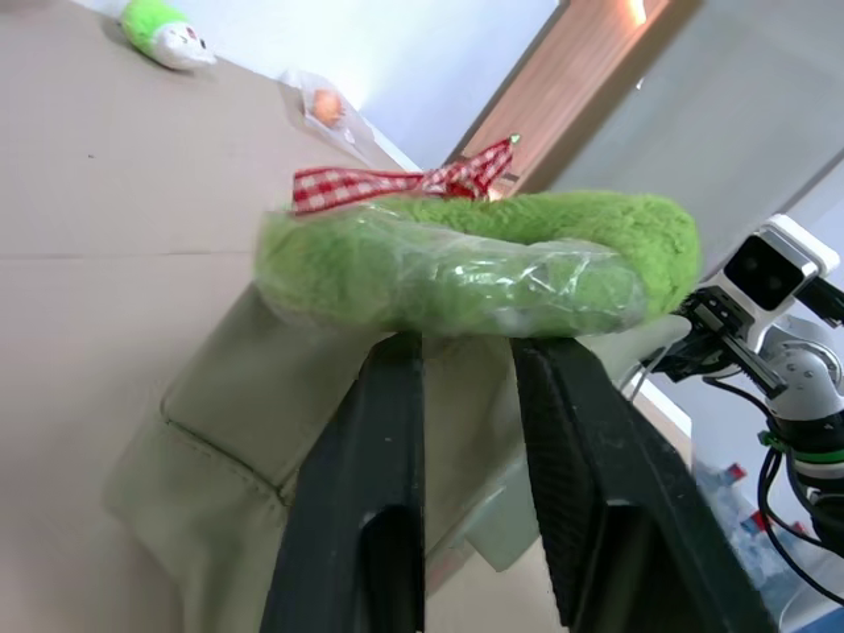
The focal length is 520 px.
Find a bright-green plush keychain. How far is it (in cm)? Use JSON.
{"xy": [582, 263], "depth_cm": 8.2}
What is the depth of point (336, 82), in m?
0.872
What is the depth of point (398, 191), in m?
0.114
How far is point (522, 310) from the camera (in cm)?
7.8
